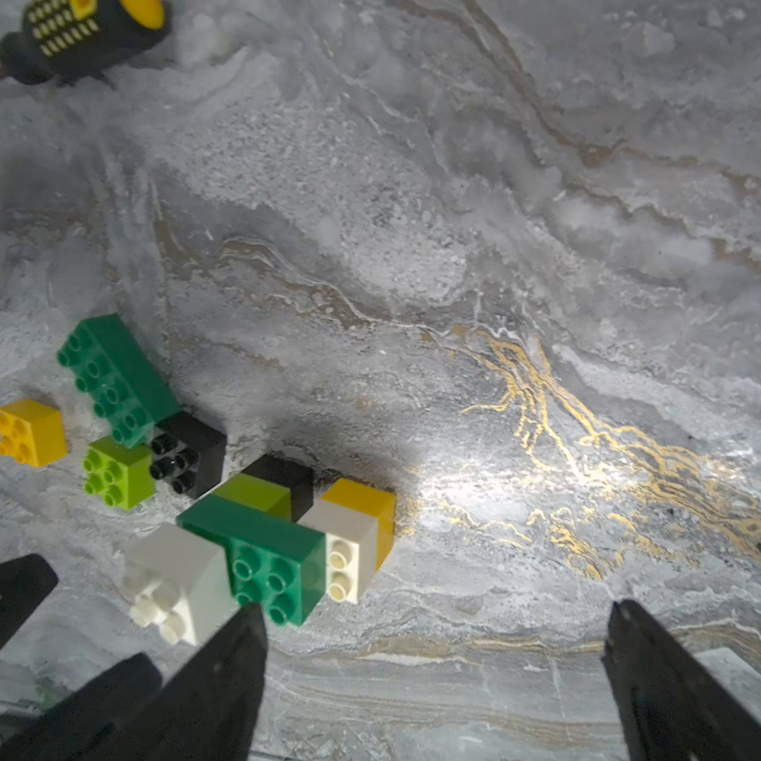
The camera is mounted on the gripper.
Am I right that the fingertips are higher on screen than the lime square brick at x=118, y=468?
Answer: No.
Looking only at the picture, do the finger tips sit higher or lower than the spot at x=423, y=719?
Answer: The finger tips are higher in the picture.
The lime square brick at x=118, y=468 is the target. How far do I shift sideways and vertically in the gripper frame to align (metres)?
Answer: It's 0.194 m left and 0.071 m down in the gripper's frame.
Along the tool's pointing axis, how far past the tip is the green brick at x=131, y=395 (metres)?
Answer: About 0.144 m along the axis.
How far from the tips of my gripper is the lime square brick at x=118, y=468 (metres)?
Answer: Distance is 0.252 m.
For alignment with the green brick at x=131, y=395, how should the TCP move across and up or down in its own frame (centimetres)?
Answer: The in-plane displacement from the gripper axis to the green brick at x=131, y=395 amounts to 17.1 cm left and 2.5 cm down.
